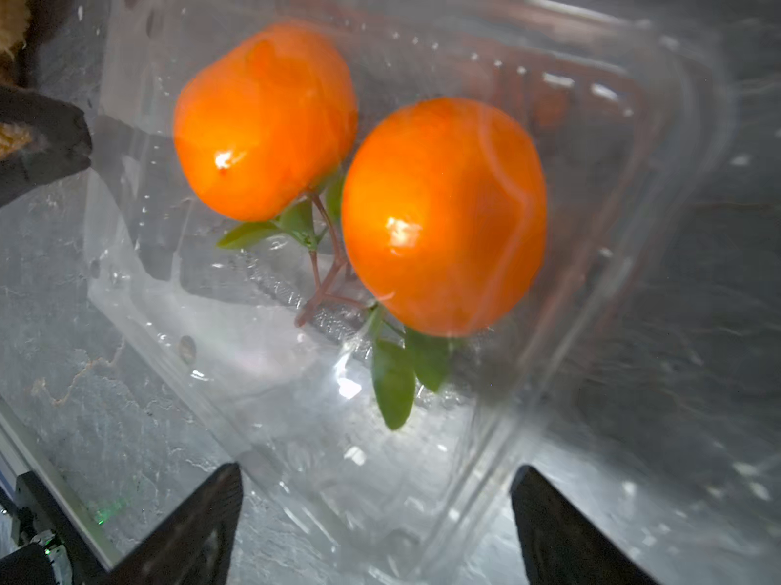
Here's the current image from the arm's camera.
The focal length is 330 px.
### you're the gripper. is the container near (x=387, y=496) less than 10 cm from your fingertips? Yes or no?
Yes.

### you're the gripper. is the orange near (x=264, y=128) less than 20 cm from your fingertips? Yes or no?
Yes.

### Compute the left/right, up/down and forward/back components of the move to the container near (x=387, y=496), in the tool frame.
0.2 cm to the right, 5.9 cm down and 3.5 cm forward.

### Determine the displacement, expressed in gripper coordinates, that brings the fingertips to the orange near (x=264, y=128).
3.8 cm to the left, 8.5 cm up and 5.0 cm forward.

